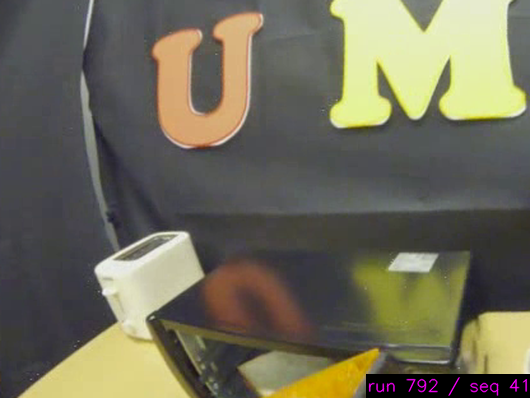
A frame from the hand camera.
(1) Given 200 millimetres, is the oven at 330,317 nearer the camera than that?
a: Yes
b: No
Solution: b: No
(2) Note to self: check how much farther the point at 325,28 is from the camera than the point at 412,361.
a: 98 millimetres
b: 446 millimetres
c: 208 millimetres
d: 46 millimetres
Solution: b: 446 millimetres
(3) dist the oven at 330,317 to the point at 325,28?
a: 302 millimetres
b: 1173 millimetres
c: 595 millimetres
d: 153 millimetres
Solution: c: 595 millimetres
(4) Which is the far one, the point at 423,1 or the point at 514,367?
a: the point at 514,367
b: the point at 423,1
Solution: b: the point at 423,1
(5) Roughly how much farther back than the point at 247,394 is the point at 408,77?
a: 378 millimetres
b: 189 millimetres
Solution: b: 189 millimetres
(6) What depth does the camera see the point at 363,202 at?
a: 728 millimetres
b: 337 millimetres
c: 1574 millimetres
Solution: a: 728 millimetres
